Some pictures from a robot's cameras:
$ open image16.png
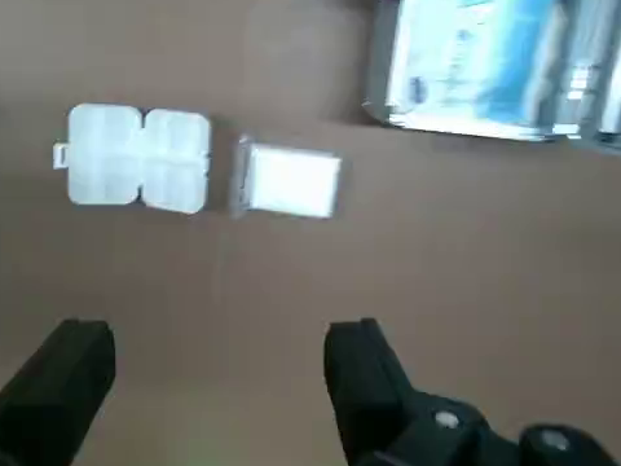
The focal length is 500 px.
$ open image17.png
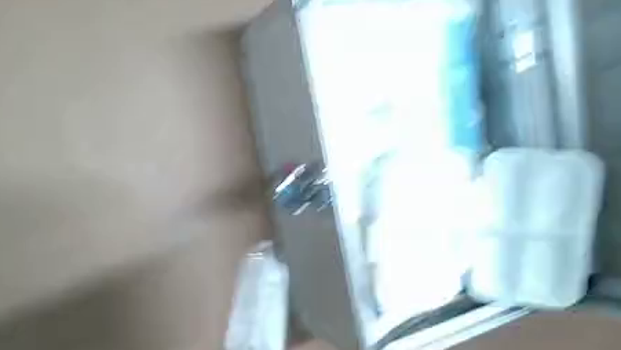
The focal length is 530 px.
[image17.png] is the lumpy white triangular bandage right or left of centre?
Right
